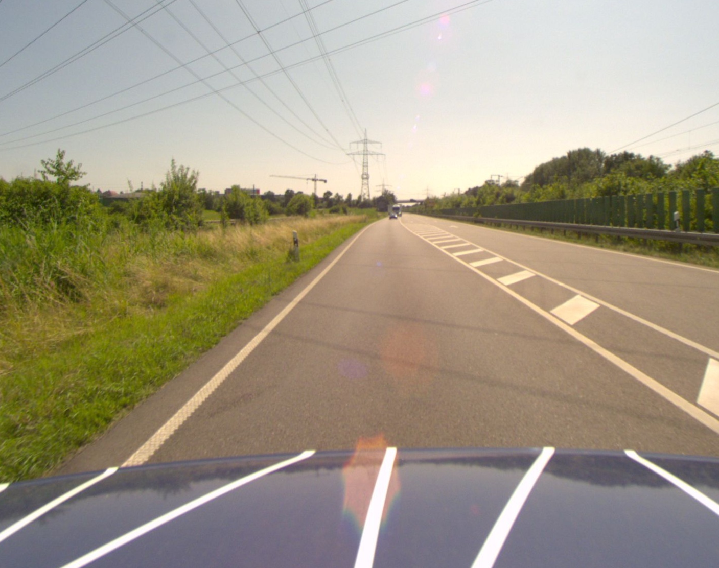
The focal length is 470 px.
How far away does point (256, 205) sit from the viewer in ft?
156

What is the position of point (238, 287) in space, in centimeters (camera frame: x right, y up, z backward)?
(-258, -3, -1048)

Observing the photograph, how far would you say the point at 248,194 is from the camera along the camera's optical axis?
44912 mm

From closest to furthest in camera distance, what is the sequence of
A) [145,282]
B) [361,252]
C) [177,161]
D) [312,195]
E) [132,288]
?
[132,288]
[145,282]
[361,252]
[177,161]
[312,195]

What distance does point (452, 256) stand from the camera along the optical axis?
15734mm

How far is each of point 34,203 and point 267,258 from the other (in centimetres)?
980

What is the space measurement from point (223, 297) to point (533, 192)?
34911 millimetres

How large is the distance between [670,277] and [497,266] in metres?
4.23

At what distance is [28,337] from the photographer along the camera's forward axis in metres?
6.58

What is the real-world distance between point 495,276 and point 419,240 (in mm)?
13465

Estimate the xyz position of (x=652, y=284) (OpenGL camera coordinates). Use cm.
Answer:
(592, -1, -905)

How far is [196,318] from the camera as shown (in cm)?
714

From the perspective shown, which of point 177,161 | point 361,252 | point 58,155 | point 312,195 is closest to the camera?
point 361,252

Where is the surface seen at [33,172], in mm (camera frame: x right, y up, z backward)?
(-12443, 4366, -18406)

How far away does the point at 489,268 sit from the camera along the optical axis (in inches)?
488

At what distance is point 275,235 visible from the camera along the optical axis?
22.6m

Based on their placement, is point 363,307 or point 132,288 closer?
point 363,307

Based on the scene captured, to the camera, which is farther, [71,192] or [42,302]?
[71,192]

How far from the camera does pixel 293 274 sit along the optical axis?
12.3m

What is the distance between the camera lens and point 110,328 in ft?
24.4

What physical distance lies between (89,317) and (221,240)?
27.5 ft

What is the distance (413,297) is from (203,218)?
27332mm
